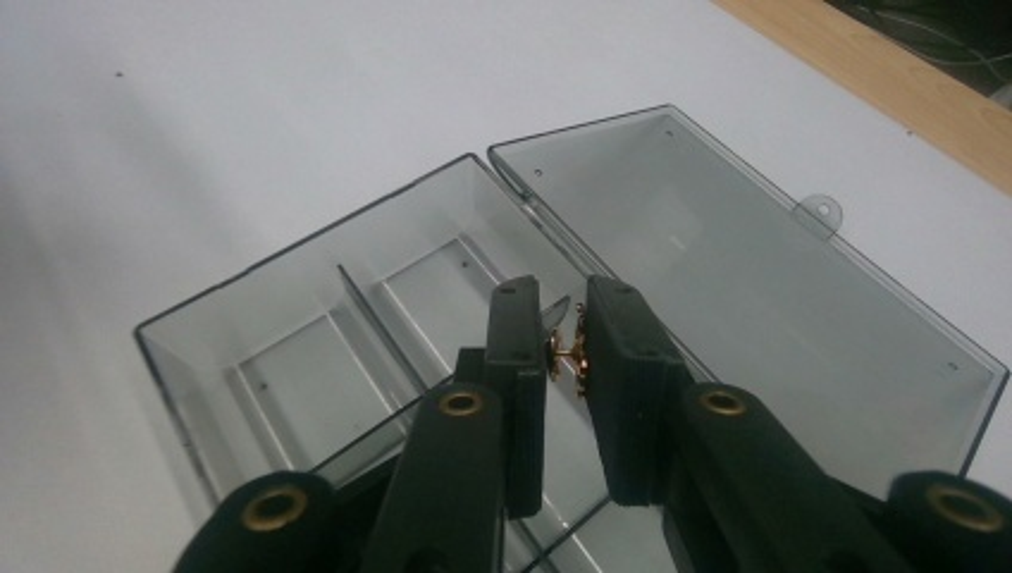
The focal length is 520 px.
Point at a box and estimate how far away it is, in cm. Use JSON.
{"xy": [297, 347], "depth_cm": 19.6}
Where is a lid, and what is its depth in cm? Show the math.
Pixel: (764, 275)
Edge pixels: (598, 121), (962, 469)
Size in the image = √((962 - 598)² + (469 - 121)²) = 504 px
Physical size ≈ 20.6 cm
Depth = focal length × physical size / size in the image = 520 × 20.6 / 504 = 21.3 cm
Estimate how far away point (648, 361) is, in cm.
7.4
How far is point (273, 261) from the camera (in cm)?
16.4
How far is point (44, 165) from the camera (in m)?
0.24
